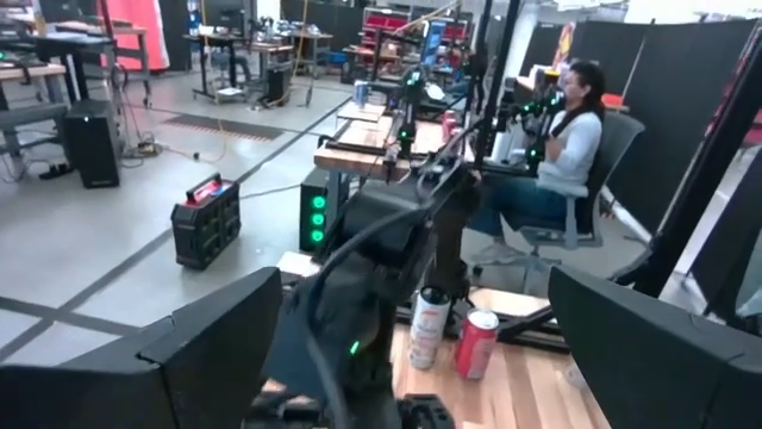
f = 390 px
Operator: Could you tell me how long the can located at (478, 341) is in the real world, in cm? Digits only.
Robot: 13.1
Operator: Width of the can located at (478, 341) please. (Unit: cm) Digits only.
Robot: 5.4
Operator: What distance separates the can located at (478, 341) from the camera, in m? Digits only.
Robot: 0.664
